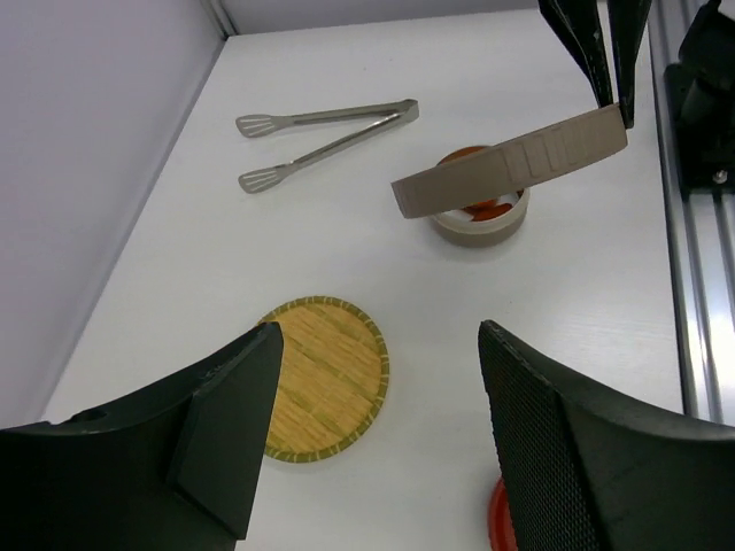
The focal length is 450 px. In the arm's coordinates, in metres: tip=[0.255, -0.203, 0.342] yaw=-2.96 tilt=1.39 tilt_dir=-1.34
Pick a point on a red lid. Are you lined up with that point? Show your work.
Red lid: pixel (498, 511)
Going straight down, the gripper lands at: (468, 460)
Offset right in the picture ≈ 0.025 m
Offset up in the picture ≈ -0.044 m
Picture right, in the arm's axes = (cos(yaw), sin(yaw)) = (cos(-2.96), sin(-2.96)) = (-0.984, -0.181)
Picture up, in the arm's axes = (-sin(yaw), cos(yaw)) = (0.181, -0.984)
Move = offset right × picture right + offset up × picture up = 0.025 × (-0.984, -0.181) + (-0.044) × (0.181, -0.984) = (-0.033, 0.039) m
Target = tip + move = (0.255, -0.203) + (-0.033, 0.039) = (0.222, -0.164) m
Length of the move = √((-0.033)² + 0.039²) = 0.051 m
Lined up (within 0.02 m)? 0.051 ≥ 0.02, so no
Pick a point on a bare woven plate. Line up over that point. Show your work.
Bare woven plate: pixel (333, 383)
Going straight down, the gripper lands at: (468, 460)
Offset right in the picture ≈ -0.133 m
Offset up in the picture ≈ 0.078 m
Picture right, in the arm's axes = (cos(yaw), sin(yaw)) = (cos(-2.96), sin(-2.96)) = (-0.984, -0.181)
Picture up, in the arm's axes = (-sin(yaw), cos(yaw)) = (0.181, -0.984)
Move = offset right × picture right + offset up × picture up = -0.133 × (-0.984, -0.181) + 0.078 × (0.181, -0.984) = (0.145, -0.053) m
Target = tip + move = (0.255, -0.203) + (0.145, -0.053) = (0.400, -0.256) m
Length of the move = √(0.145² + (-0.053)²) = 0.154 m
Lined up already (within 0.02 m)? 0.154 ≥ 0.02, so no
